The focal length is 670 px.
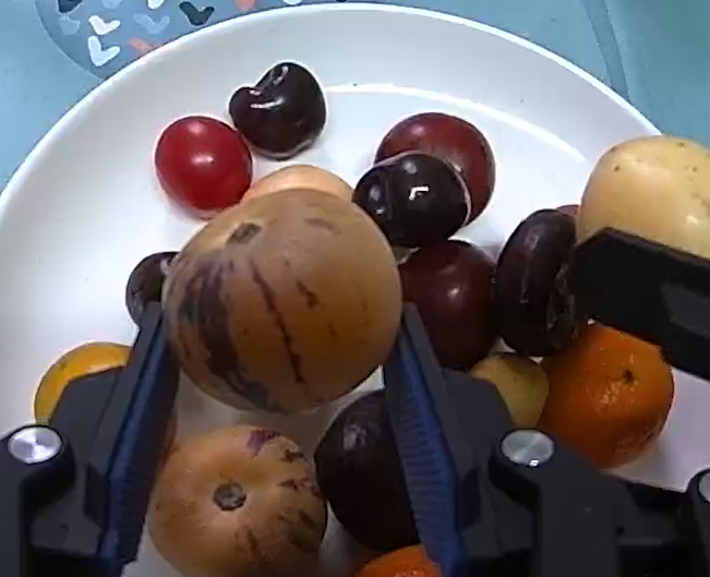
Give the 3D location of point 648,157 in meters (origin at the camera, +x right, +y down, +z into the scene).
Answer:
(0.055, -0.022, 0.115)

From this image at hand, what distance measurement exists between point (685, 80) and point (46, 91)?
28.7 centimetres

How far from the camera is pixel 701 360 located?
96mm

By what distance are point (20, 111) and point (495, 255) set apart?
185 mm

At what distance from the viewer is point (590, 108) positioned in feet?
0.767

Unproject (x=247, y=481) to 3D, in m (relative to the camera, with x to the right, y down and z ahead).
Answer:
(-0.025, 0.048, 0.159)

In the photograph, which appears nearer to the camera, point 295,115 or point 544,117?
point 295,115

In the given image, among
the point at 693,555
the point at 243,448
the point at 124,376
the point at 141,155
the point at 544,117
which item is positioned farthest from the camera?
the point at 544,117

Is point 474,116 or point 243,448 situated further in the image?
point 474,116

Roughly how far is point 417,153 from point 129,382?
0.374 feet

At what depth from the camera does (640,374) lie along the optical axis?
0.594ft

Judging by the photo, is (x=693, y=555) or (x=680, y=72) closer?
(x=693, y=555)

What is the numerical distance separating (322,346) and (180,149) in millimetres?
118

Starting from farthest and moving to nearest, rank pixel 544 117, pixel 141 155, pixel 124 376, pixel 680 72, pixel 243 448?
pixel 680 72 > pixel 544 117 > pixel 141 155 > pixel 243 448 > pixel 124 376

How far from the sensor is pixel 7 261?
17.8cm

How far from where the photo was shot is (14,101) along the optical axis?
22.8cm

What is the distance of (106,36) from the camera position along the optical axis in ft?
0.811

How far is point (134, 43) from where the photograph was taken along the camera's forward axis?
0.250m

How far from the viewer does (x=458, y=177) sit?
0.184 m

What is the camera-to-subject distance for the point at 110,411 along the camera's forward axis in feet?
0.295

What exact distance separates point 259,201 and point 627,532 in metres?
0.078

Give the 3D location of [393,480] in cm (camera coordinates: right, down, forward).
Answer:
(1.0, 4.9, 16.6)

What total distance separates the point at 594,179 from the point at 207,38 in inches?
5.85
